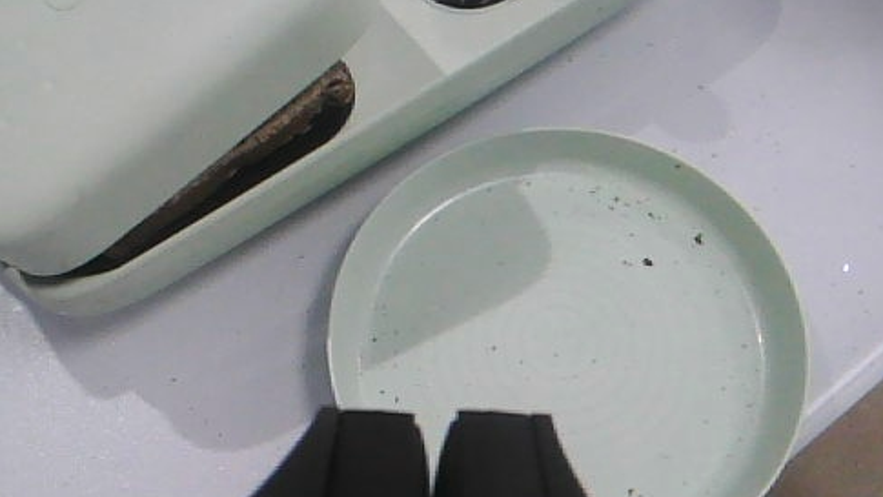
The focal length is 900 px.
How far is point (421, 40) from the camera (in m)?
0.36
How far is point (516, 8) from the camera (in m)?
0.37
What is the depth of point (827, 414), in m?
0.35
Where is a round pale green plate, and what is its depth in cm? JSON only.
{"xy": [567, 275], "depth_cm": 37.6}
